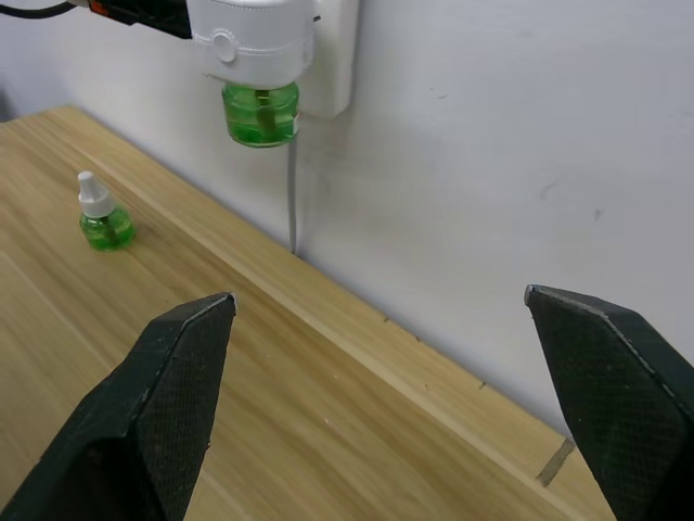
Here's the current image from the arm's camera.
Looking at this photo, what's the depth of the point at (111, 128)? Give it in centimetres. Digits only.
61.2
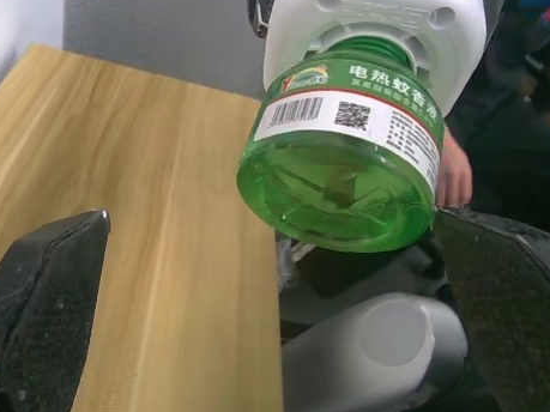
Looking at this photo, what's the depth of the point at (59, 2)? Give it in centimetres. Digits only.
64.7
